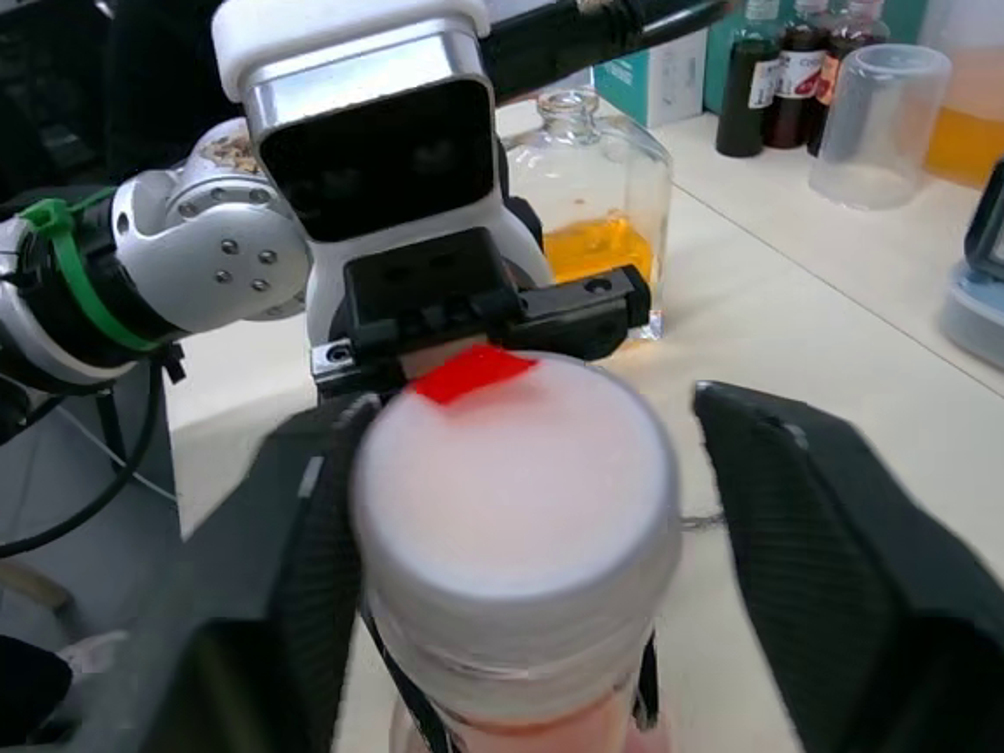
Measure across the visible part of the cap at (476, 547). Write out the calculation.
True size ≈ 3.7 cm
Edges: (365, 565), (676, 515)
Apparent size = sqrt((676 - 365)^2 + (565 - 515)^2) = 315 px
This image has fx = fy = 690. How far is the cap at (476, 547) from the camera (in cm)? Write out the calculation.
Depth = focal length * true size / apparent size = 690 * 3.7 / 315 = 8.1 cm
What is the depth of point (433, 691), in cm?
8.8
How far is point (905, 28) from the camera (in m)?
0.494
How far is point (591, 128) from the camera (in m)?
0.327
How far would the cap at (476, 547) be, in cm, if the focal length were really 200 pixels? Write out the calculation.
Depth = focal length * true size / apparent size = 200 * 3.7 / 315 = 2.3 cm
